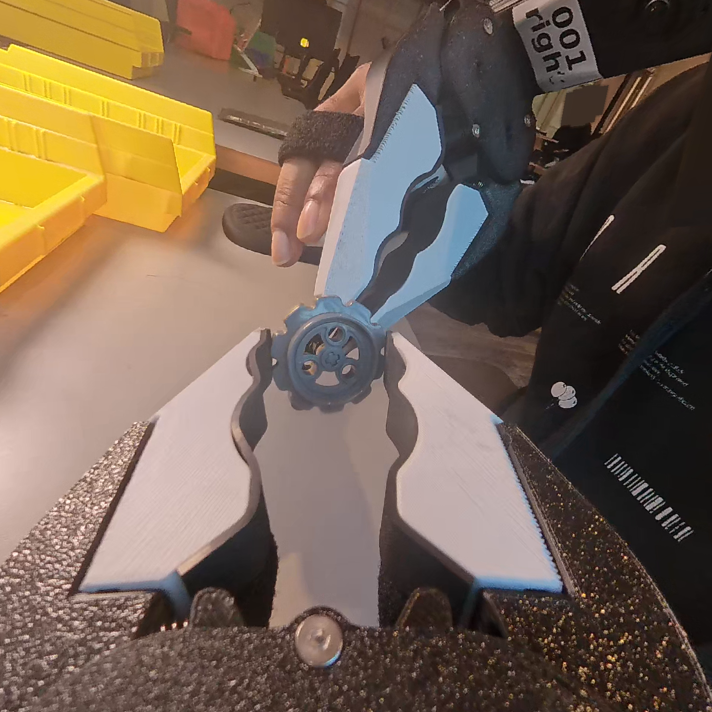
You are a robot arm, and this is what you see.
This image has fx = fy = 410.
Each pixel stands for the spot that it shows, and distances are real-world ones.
<question>So how far is the spot at (655, 431) from the spot at (93, 526)? Tell me briefly.</question>
<answer>Somewhere around 0.258m.</answer>
<question>Of the two, the spot at (93, 526) and the spot at (136, 296), which is closest to the camera? Tell me briefly.</question>
<answer>The spot at (93, 526).</answer>
<question>Any idea how far the spot at (295, 614) is from the spot at (315, 149)? Tell me briefly.</question>
<answer>About 0.210m apart.</answer>
